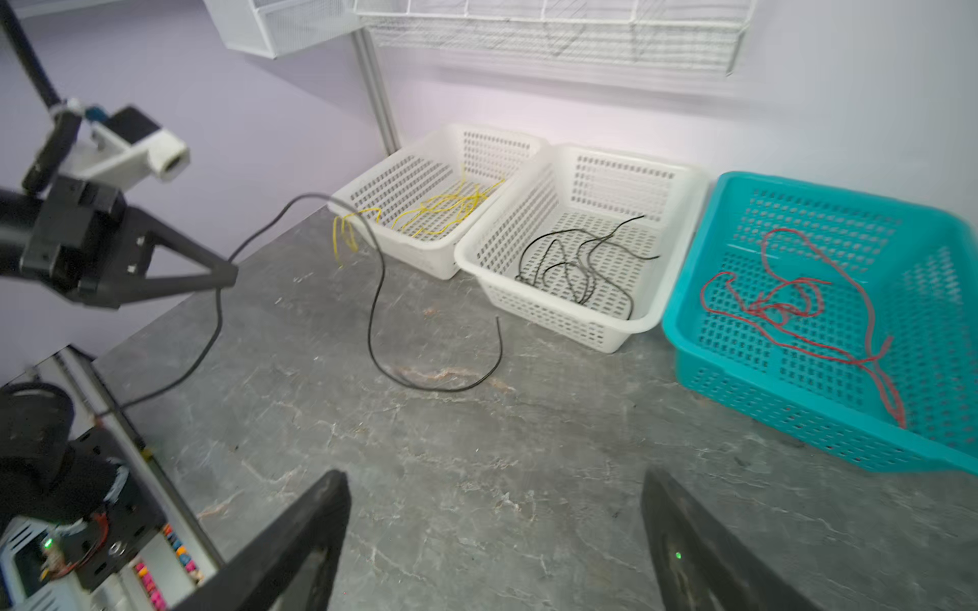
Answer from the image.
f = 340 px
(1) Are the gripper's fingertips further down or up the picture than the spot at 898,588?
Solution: up
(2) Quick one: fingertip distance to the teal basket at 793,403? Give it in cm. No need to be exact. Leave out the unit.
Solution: 32
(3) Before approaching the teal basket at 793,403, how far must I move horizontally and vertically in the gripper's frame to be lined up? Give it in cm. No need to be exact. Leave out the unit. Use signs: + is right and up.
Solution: 26, -12
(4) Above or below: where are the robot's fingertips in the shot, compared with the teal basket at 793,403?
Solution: below
